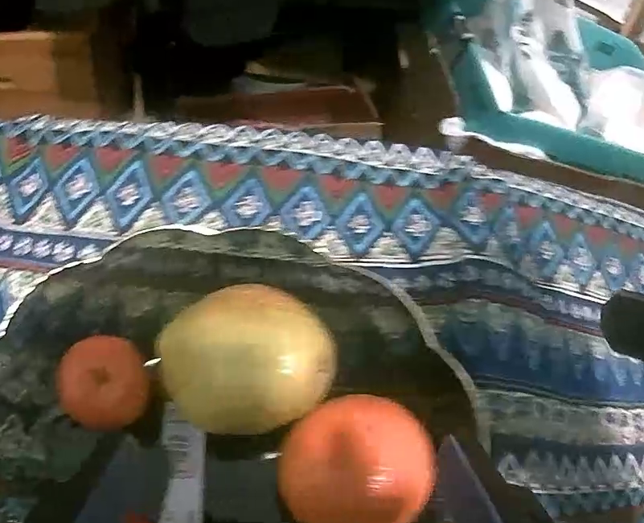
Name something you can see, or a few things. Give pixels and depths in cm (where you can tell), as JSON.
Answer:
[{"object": "small orange fruit", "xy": [102, 381], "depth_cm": 19.9}, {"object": "yellow-green pear", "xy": [245, 358], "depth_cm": 19.7}, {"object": "glass bowl", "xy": [32, 326]}]

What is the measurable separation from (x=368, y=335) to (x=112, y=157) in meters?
0.192

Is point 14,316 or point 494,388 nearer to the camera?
point 14,316

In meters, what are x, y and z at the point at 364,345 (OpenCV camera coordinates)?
(0.021, 0.040, 0.234)

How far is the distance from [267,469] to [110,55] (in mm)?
670

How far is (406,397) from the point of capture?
22.2 cm

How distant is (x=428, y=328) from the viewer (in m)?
0.225

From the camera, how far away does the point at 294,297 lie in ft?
0.788

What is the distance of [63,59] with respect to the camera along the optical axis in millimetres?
605

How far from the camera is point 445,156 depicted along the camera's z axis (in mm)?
336

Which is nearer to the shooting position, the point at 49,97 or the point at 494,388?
the point at 494,388

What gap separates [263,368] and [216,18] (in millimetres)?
375

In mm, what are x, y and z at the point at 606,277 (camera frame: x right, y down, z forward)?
(216, 8, 330)

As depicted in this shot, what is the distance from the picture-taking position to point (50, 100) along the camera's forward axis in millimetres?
666

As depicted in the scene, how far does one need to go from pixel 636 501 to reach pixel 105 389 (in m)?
0.328

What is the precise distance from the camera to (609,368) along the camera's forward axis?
0.297m

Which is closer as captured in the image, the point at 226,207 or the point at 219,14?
the point at 226,207

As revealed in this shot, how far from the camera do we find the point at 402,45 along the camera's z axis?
627 millimetres
